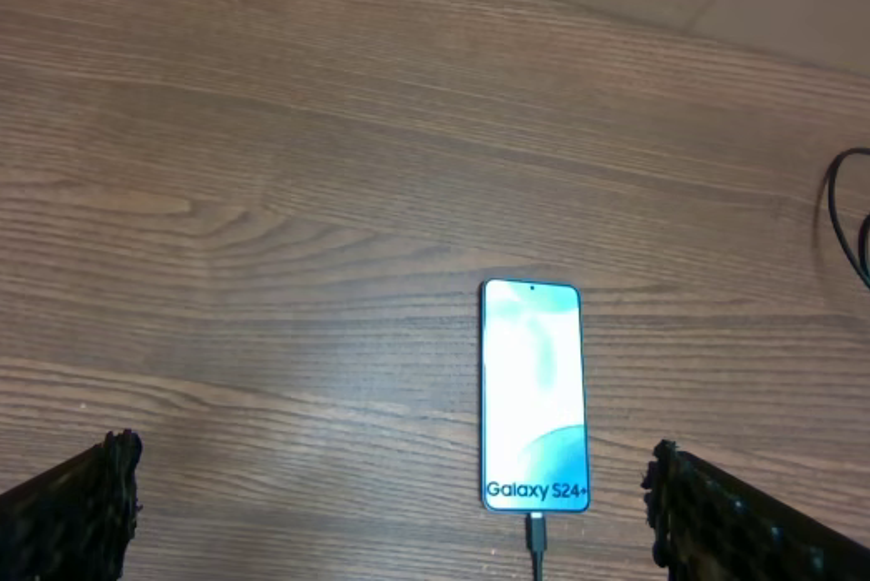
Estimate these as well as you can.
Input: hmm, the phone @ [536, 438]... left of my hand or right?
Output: right
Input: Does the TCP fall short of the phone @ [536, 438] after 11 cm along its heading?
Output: Yes.
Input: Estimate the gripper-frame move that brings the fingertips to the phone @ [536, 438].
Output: 9.3 cm to the right, 18.4 cm down and 21.1 cm forward.
